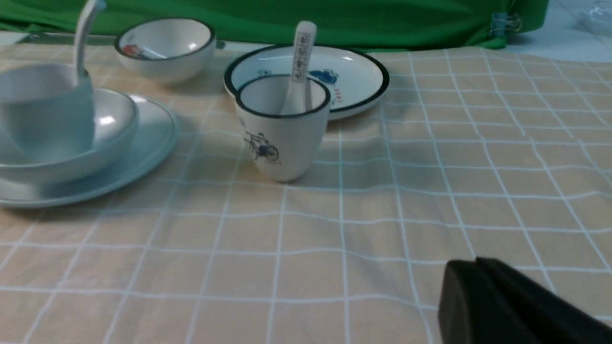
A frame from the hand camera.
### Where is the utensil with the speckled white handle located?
The utensil is standing in the dark-rimmed white cup.

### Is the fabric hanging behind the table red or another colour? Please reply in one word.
Green

### Tell me which of pixel (257,56) and pixel (86,144) sits nearer to the lens.
Pixel (86,144).

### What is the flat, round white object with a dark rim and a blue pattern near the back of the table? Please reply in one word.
Plate

### Between pixel (474,144) and the bicycle cup at (282,129), what's the distance?
21.6 centimeters.

### What's the range from the camera to the bicycle cup at (282,129)?
32.7 centimeters.

### I want to know how far pixel (201,213) is from pixel (442,247).
18.8 centimeters.

